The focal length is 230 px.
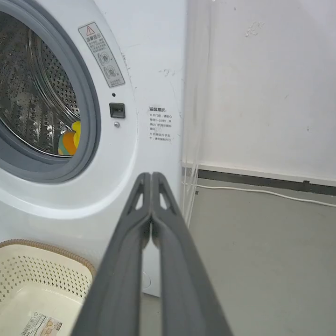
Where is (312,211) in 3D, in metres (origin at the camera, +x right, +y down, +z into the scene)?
(0.488, 0.147, 0.823)

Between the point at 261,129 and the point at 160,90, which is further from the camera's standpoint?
the point at 261,129

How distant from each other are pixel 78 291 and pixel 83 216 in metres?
0.23

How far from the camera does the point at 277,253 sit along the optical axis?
69.2 centimetres

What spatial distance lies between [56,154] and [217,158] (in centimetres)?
60.2

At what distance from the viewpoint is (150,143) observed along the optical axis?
31.6cm

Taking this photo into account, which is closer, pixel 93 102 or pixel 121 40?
pixel 121 40

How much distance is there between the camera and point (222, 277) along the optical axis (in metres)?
0.63

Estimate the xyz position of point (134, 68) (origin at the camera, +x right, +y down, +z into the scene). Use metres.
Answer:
(-0.040, -0.119, 0.266)

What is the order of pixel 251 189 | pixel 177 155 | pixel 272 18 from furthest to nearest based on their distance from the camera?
1. pixel 251 189
2. pixel 272 18
3. pixel 177 155

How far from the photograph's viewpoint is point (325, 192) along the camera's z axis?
873 millimetres

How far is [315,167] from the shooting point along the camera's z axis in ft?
2.76

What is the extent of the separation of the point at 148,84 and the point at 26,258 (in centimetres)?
53.5

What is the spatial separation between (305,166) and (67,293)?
0.85 m

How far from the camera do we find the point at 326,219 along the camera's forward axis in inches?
31.31

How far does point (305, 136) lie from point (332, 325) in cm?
53.3

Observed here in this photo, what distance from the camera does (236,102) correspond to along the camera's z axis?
785mm

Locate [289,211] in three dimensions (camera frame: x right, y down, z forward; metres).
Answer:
(0.416, 0.148, 0.827)

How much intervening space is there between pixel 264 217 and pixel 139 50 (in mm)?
718

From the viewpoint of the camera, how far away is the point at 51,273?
54.8 cm

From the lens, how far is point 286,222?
782mm

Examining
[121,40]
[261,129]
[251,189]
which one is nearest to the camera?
[121,40]

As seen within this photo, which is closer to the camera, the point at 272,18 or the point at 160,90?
the point at 160,90
